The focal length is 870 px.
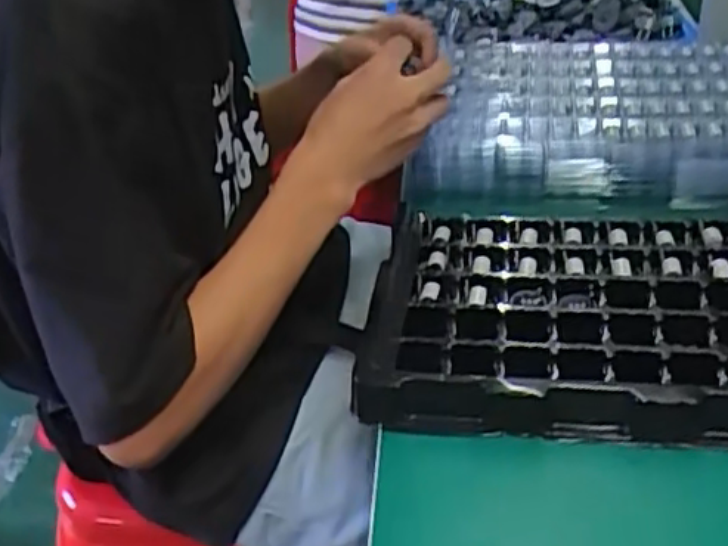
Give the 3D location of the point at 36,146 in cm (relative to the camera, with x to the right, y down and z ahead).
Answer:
(-22.5, -8.7, 59.7)

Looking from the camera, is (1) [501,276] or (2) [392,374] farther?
(1) [501,276]

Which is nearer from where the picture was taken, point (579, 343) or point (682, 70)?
point (579, 343)

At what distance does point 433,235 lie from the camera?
64.9 cm

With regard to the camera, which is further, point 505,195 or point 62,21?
point 505,195

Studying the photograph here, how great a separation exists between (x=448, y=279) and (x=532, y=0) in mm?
462

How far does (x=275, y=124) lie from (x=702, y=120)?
1.352ft

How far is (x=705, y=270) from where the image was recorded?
0.586 metres

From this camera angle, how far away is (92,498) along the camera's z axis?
0.803m

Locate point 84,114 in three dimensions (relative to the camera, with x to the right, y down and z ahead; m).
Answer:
(-0.180, -0.102, 0.560)

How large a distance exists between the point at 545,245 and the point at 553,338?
108 mm

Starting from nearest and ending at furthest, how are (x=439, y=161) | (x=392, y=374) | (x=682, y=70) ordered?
(x=392, y=374) < (x=439, y=161) < (x=682, y=70)

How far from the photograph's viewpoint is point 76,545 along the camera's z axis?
834mm

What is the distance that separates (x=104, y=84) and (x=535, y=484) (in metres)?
0.352

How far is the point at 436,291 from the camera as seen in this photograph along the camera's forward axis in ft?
1.955

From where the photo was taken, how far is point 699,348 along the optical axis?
523 mm

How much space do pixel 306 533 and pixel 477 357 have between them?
0.267 m

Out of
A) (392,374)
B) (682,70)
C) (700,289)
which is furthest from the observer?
(682,70)

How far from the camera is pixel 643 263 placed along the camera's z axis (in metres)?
0.598

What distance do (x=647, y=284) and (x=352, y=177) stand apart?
0.695ft

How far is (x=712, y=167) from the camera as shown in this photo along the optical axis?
668 millimetres

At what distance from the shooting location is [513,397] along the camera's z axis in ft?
1.634

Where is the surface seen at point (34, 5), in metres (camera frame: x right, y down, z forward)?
(-0.208, -0.170, 0.550)
